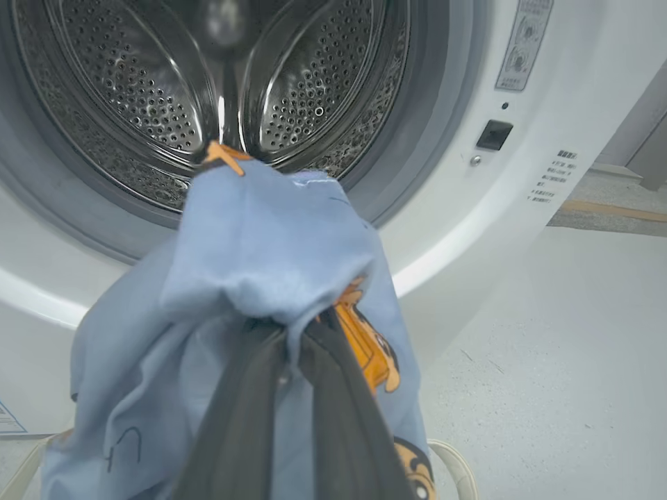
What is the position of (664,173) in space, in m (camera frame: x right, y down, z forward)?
(1.675, -0.389, 1.775)

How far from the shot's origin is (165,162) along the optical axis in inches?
21.96

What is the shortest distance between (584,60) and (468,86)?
7.8cm

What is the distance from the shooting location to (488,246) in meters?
0.337

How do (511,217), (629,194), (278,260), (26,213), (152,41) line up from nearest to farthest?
(278,260) < (26,213) < (511,217) < (152,41) < (629,194)

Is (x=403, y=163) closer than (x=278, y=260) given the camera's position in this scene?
No

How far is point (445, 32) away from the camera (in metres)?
0.219

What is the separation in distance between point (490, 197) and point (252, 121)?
41.2 cm

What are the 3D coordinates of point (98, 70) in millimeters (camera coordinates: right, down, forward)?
(-342, -262, 453)

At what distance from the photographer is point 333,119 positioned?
1.962 ft

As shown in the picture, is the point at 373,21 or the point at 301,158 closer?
the point at 373,21

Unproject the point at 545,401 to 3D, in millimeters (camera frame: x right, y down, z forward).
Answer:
(423, 302, 710)

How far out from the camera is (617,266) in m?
1.276

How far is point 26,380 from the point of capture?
307mm

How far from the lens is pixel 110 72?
461mm

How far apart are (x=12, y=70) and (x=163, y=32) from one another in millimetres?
330

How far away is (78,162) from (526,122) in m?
0.362

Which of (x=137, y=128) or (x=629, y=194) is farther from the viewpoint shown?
(x=629, y=194)

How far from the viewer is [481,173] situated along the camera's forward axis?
0.975 ft

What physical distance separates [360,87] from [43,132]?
1.555 feet

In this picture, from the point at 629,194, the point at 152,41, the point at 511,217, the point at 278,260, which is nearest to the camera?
the point at 278,260

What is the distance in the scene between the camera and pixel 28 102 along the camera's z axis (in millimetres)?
205

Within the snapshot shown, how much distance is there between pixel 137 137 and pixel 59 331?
14.55 inches
